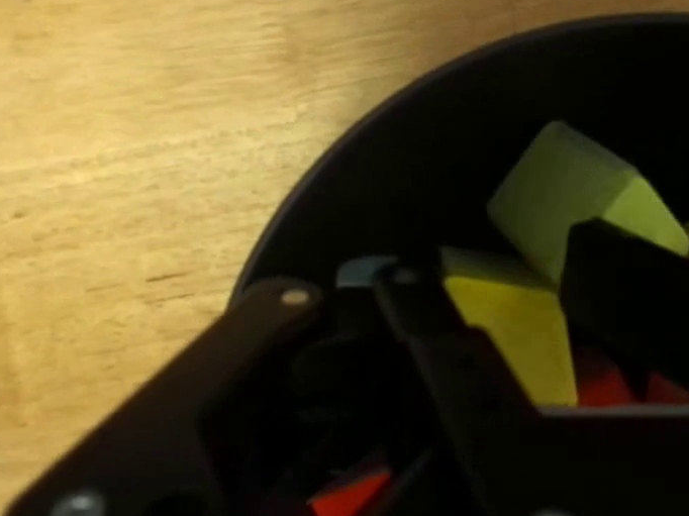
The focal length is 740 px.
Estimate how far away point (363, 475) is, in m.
0.161
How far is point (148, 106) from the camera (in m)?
0.213
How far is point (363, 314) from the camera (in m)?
0.123
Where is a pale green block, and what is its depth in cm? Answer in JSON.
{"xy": [573, 185], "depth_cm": 15.4}
